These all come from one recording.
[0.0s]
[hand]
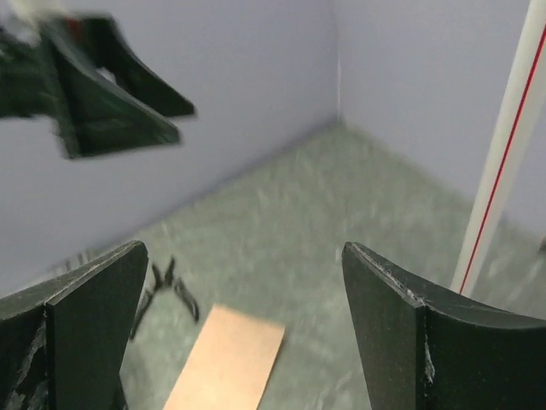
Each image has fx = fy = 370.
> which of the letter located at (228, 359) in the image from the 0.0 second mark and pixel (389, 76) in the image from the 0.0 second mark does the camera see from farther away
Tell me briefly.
Pixel (389, 76) in the image from the 0.0 second mark lies farther out.
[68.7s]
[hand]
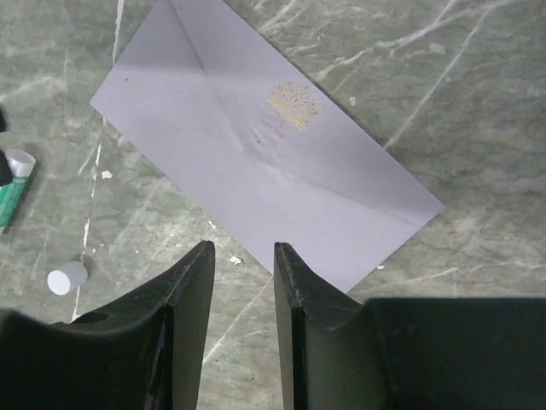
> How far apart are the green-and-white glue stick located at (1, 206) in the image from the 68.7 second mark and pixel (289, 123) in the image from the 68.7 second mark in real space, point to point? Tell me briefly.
My estimate is 22.1 cm.
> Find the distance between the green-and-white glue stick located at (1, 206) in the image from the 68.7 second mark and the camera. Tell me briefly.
It's 26.4 cm away.
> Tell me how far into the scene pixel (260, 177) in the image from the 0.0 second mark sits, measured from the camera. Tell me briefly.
Looks like 88.7 cm.
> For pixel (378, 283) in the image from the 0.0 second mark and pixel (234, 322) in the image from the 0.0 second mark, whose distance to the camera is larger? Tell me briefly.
Pixel (234, 322) in the image from the 0.0 second mark lies farther out.
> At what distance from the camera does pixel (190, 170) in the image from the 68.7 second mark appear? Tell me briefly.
It's roughly 25.2 cm from the lens.
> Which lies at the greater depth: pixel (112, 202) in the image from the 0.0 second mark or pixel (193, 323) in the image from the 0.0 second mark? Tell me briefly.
Probably pixel (112, 202) in the image from the 0.0 second mark.
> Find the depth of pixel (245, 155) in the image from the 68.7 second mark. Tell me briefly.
Roughly 24.3 cm from the viewpoint.
